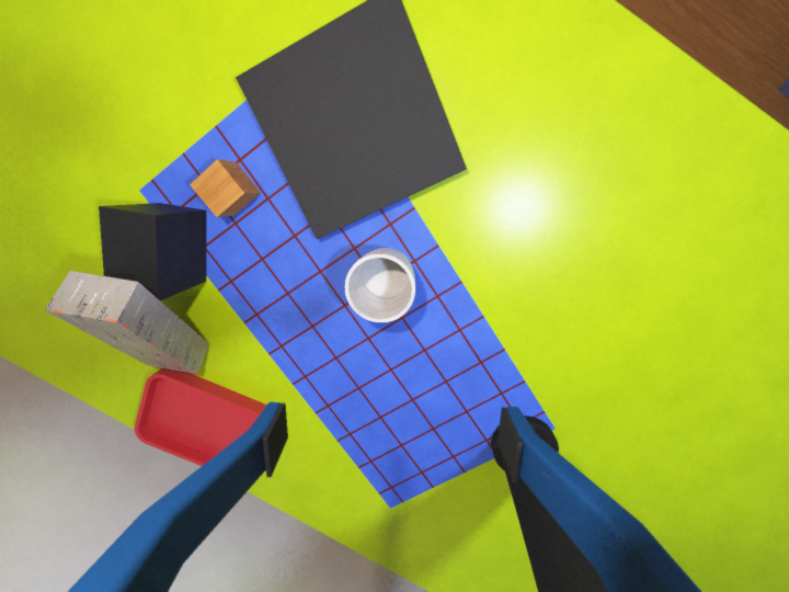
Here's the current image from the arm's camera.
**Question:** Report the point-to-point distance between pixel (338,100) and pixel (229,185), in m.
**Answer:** 0.156 m

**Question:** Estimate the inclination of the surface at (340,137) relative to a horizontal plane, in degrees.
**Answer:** 0 deg

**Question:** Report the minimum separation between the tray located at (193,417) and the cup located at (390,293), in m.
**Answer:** 0.233 m

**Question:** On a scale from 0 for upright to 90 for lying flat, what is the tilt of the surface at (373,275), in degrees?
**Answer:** 90 deg

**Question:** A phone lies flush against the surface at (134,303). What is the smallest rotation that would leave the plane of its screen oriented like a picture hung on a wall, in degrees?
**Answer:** 0 deg

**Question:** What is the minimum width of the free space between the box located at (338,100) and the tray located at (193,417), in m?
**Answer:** 0.267 m

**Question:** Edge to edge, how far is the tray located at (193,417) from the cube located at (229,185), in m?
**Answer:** 0.249 m

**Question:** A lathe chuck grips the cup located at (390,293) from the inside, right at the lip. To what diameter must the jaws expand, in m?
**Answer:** 0.070 m

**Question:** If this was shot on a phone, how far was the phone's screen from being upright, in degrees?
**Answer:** 74 deg

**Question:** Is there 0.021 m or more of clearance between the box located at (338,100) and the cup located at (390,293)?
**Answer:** yes

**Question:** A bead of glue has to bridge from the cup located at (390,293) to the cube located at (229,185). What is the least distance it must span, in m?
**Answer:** 0.150 m

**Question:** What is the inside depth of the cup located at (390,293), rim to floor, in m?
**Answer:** 0.075 m

